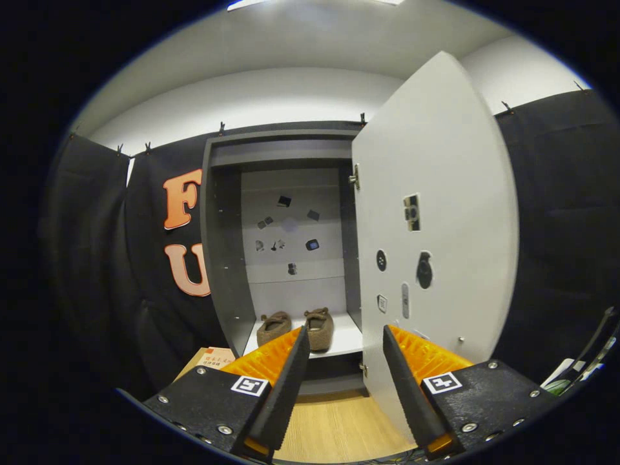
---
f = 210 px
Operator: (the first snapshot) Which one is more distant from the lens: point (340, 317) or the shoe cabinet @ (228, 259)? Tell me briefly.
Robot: Point (340, 317) is further.
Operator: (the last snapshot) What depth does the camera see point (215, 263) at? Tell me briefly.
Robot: Roughly 17.6 in.
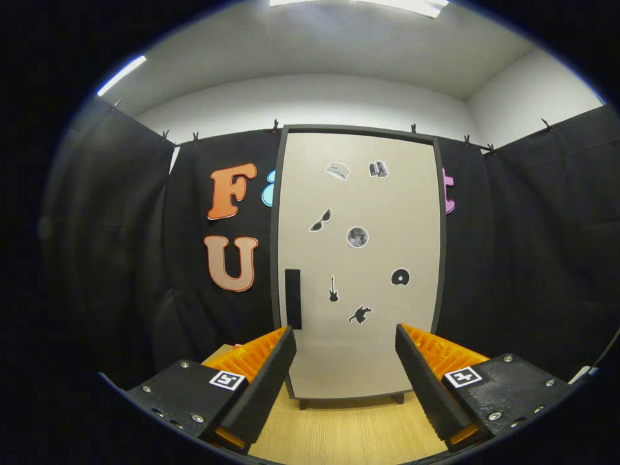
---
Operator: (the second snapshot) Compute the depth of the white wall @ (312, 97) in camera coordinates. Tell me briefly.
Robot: The white wall @ (312, 97) sits about 46.4 in away.
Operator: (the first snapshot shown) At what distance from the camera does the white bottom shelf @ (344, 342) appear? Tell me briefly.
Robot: Around 19.6 in.
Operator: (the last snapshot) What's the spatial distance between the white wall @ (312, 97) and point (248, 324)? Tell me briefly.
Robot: ~65.2 in
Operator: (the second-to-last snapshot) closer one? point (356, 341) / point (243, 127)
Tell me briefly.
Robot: The nearer one is point (356, 341).
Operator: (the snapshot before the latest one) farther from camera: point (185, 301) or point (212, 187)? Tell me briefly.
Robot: Point (185, 301).
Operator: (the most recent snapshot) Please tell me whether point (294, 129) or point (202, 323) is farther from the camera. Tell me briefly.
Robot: The more distant is point (202, 323).
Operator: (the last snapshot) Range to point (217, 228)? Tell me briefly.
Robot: Close to 41.6 in.
